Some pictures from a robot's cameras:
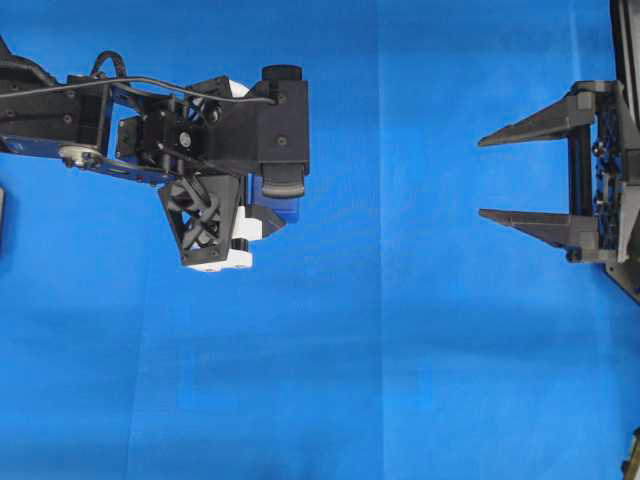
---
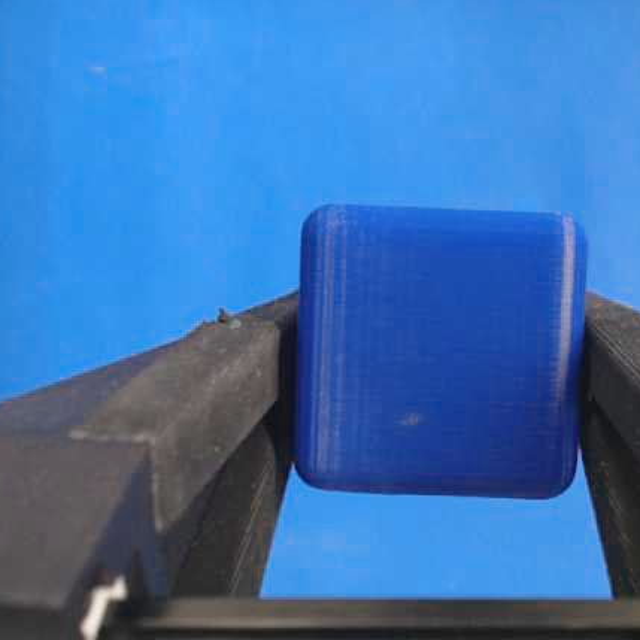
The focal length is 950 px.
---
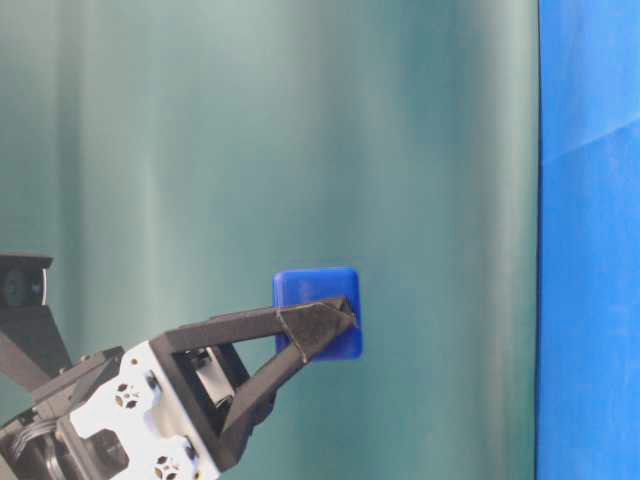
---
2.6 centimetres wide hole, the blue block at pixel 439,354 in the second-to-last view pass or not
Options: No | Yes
No
